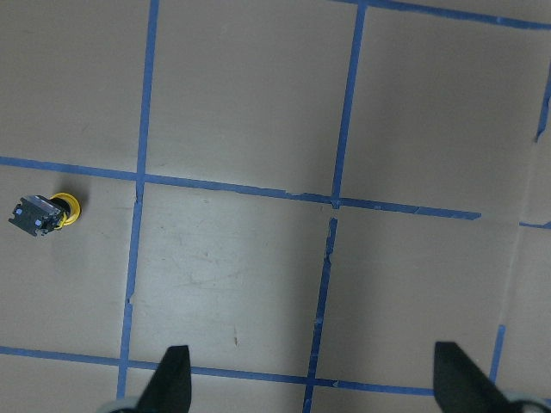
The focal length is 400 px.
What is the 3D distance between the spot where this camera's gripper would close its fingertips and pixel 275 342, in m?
0.371

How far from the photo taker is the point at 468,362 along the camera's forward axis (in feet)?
0.416

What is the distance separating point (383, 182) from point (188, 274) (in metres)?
0.268

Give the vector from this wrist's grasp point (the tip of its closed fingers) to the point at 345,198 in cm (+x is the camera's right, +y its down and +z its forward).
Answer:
(7.2, -7.0, 33.4)

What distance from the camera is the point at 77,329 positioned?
1.643ft

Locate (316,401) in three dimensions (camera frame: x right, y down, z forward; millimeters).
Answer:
(50, 253, 523)

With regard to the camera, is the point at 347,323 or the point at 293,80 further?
the point at 347,323

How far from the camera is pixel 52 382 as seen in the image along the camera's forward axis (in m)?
0.507

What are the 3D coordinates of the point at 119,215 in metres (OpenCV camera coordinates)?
(-0.193, 0.009, 0.487)

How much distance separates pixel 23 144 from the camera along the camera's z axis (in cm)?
47.4

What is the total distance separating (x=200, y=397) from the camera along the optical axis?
516 mm

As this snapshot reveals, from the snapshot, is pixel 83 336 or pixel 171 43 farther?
pixel 83 336

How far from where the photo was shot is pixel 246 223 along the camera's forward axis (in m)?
0.494

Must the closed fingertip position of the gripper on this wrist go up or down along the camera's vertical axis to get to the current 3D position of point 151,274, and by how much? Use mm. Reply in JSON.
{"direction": "down", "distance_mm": 26}

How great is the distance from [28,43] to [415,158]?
0.478 m

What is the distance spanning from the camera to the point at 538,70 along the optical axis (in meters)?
0.485

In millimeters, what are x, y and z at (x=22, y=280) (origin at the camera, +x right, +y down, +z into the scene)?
(-315, 90, 492)

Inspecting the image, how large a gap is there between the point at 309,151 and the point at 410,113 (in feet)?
0.430

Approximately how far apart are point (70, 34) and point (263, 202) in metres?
0.297

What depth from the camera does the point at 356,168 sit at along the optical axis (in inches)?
19.33

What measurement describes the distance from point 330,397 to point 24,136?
0.500m

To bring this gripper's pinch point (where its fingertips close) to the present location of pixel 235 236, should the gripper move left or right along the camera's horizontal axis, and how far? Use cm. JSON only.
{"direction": "left", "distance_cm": 6.5}

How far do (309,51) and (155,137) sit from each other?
210 mm

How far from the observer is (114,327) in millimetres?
502
